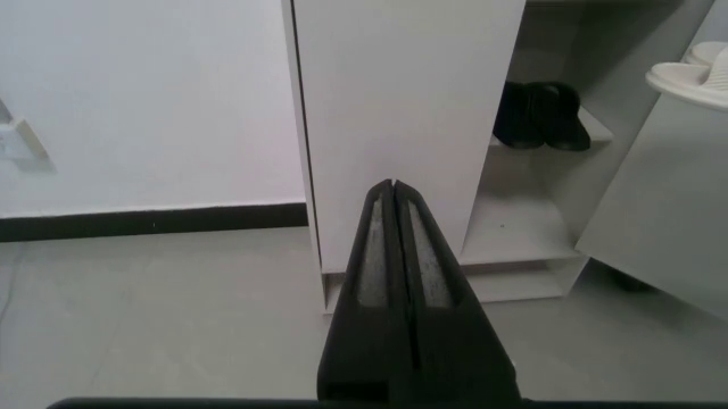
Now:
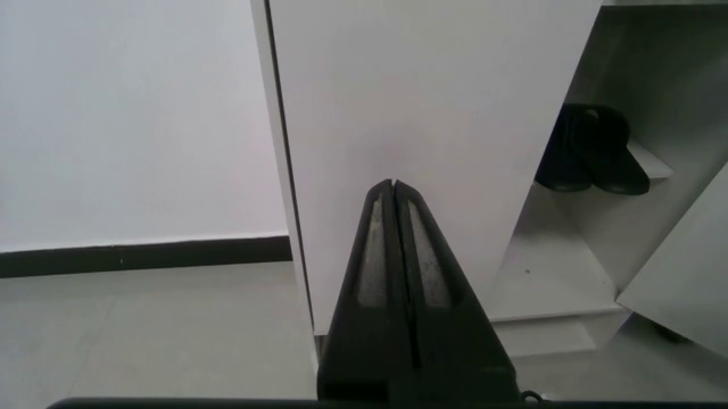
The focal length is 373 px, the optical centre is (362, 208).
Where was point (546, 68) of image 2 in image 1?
[494, 45]
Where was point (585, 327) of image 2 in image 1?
[551, 273]
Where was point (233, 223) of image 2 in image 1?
[251, 190]
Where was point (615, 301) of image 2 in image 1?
[574, 248]
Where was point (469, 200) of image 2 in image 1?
[444, 150]
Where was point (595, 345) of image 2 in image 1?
[561, 292]
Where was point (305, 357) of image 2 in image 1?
[314, 301]
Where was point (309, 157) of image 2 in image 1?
[324, 111]
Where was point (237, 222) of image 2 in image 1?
[254, 189]
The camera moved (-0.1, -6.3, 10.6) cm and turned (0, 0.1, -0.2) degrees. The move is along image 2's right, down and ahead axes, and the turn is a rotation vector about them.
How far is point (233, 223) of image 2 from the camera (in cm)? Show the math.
Match in image 1: (251, 190)
Lens distortion: small
Corrected for the turn = (251, 190) rotated by (0, -0.1, 0.2) degrees = (250, 190)
Shift in y = 190 - 223 = -33 px
Pixels from centre = 190 - 208 = -18 px
Depth = (focal length × move down - pixels from centre × move ahead) / shift = (373 × (-6.3) - (-18) × 10.6) / (-33) = (-2349.9 - (-190.8)) / (-33) = -2159.1 / (-33) = 65.4 cm
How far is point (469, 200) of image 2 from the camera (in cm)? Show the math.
Match in image 1: (444, 150)
Lens distortion: small
Corrected for the turn = (444, 150) rotated by (0, -0.1, 0.2) degrees = (444, 150)
Shift in y = 150 - 200 = -50 px
Pixels from centre = 150 - 208 = -58 px
Depth = (focal length × move down - pixels from centre × move ahead) / shift = (373 × (-6.3) - (-58) × 10.6) / (-50) = (-2349.9 - (-614.8)) / (-50) = -1735.1 / (-50) = 34.7 cm
